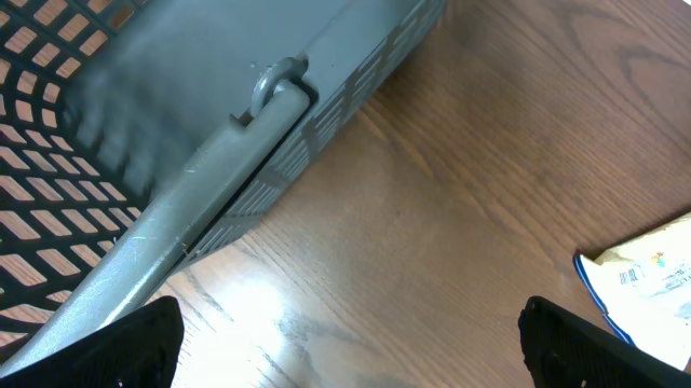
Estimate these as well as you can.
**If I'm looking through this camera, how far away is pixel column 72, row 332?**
0.089 meters

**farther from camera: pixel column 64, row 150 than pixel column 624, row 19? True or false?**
false

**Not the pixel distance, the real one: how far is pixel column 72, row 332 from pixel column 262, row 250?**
0.283 meters

